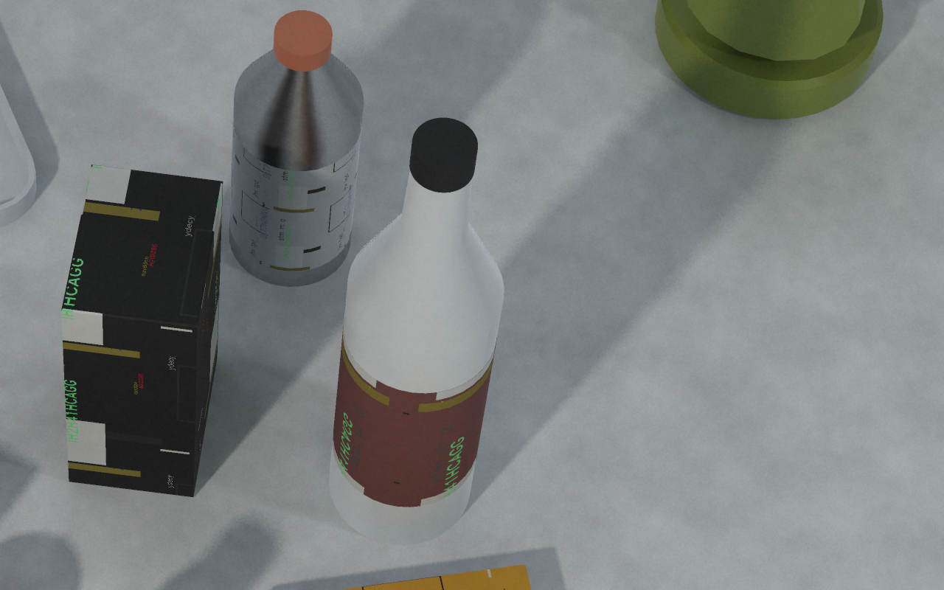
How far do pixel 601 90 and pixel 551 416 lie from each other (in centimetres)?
23.0

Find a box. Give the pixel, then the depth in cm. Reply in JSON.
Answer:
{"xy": [141, 329], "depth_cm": 145.8}

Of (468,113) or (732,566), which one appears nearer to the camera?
(732,566)

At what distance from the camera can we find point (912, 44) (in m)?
1.81

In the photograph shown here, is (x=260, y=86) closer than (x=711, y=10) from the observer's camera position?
Yes

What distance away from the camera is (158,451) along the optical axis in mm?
1551

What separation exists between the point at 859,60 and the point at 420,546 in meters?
0.41

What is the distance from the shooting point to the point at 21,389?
1.62 metres

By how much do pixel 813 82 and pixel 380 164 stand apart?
0.841ft

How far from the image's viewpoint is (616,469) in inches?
63.78

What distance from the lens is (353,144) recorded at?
159.0 centimetres

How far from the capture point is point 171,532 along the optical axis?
1.57m

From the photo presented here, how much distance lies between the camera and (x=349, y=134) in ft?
5.17

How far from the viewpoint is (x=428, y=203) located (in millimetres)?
1370

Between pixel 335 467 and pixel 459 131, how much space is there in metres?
0.27

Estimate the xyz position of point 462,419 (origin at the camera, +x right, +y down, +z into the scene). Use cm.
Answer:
(-0.5, 6.2, 149.4)

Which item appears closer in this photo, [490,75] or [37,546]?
[37,546]

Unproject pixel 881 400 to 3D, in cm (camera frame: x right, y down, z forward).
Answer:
(22.7, 5.8, 166.1)
